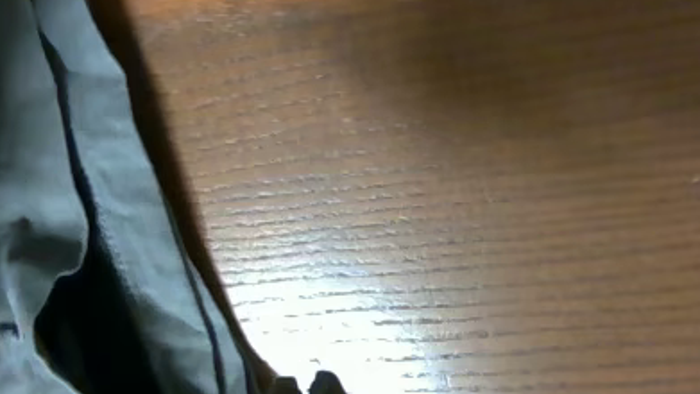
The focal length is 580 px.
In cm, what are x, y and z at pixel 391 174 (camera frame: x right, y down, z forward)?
(1.2, -0.6, 17.1)

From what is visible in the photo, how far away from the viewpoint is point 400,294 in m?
0.176

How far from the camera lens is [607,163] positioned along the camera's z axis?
0.538 ft

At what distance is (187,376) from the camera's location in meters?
0.177

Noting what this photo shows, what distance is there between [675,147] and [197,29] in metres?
0.137

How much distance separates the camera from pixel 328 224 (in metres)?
0.175

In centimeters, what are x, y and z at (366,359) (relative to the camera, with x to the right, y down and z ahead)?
(0.5, 5.0, 18.0)

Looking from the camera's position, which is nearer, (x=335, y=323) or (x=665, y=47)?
(x=665, y=47)

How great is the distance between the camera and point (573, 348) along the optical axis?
17.3cm

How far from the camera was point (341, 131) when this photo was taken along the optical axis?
0.171 metres

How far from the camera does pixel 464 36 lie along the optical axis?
0.163 meters

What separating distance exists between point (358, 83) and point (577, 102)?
6.0cm

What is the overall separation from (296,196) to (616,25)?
0.323 ft

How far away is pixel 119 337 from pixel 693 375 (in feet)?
0.559

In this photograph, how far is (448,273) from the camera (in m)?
0.173

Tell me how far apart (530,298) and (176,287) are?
10.6 centimetres

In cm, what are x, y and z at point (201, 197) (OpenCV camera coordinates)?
(-4.7, 0.0, 17.8)

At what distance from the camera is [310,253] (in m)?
0.177

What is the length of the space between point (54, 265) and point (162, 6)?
86mm
